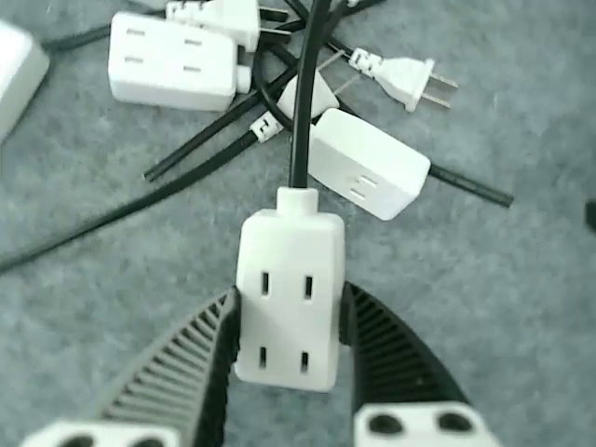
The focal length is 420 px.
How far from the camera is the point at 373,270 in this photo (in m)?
0.187

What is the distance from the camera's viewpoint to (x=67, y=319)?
0.544 feet

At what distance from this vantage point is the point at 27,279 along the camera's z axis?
163 millimetres

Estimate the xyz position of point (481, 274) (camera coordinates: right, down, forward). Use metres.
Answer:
(0.088, 0.025, 0.194)

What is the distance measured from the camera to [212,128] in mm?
176

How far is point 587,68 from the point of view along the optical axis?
0.193 meters

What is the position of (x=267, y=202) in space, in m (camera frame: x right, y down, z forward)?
(-0.009, -0.008, 0.181)

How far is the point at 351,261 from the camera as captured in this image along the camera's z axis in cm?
18.7

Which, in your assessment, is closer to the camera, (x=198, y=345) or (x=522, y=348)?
(x=198, y=345)

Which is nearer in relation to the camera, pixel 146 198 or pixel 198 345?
pixel 198 345

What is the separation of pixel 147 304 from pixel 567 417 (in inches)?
8.03

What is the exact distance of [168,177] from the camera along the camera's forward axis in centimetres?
17.3

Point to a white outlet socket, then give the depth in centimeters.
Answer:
(290, 321), 12.6 centimeters

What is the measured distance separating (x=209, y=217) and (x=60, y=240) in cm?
5.8

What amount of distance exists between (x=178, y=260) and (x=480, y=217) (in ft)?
0.440

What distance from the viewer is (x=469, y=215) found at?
0.626 ft

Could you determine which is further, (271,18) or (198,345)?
(271,18)

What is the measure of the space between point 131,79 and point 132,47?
0.012 metres
